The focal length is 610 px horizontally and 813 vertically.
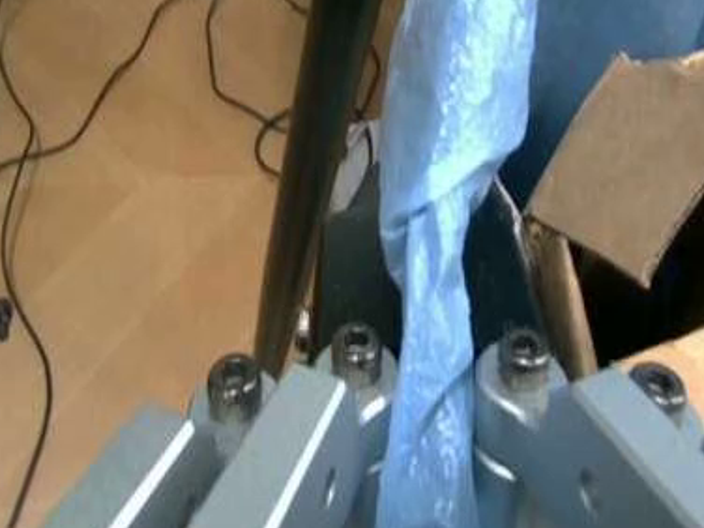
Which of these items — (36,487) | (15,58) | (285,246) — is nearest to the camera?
(285,246)

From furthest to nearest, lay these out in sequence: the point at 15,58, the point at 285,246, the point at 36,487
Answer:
the point at 15,58 > the point at 36,487 > the point at 285,246

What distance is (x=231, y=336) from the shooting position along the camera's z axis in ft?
2.925

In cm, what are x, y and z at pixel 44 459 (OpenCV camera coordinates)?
(-40.1, 19.1, 80.6)

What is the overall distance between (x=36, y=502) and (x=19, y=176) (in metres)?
0.383

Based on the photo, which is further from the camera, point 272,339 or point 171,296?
point 171,296

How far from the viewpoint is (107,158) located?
0.971 meters

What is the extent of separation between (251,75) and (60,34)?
1.122 feet

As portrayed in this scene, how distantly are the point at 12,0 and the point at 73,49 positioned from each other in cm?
15.0

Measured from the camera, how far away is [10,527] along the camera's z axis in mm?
774

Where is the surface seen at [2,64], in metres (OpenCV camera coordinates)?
(-0.594, -0.254, 1.012)

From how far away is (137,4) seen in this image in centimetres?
108.6

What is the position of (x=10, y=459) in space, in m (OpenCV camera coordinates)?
(-0.443, 0.190, 0.802)

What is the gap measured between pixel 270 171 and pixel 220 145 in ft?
0.301

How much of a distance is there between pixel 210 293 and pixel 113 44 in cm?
40.9

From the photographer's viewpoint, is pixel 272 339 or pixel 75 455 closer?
pixel 272 339

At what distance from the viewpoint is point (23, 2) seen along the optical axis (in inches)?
41.84

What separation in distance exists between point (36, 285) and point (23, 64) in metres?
0.324

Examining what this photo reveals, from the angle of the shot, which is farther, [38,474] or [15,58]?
[15,58]

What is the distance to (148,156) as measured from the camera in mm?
978

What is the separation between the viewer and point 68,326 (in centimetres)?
86.9

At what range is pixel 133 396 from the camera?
0.846 metres

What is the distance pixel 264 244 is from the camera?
3.104 ft
